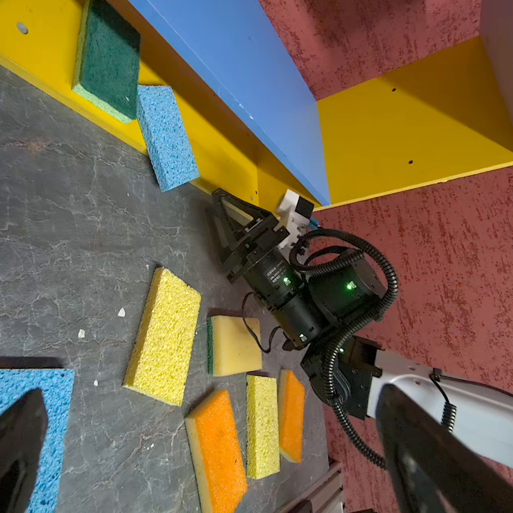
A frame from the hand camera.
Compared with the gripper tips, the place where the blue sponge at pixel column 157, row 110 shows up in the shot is higher.
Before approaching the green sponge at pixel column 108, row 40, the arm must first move 4 inches left and 3 inches up.
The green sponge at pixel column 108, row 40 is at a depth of 14 inches.
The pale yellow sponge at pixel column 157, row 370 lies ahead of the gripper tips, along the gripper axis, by 7 inches.
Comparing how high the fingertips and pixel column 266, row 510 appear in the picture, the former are higher.
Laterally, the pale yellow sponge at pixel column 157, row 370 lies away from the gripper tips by 2 inches left.
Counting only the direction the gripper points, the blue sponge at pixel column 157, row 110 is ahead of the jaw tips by 14 inches.
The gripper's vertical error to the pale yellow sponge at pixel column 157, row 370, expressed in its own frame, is 8 inches down.
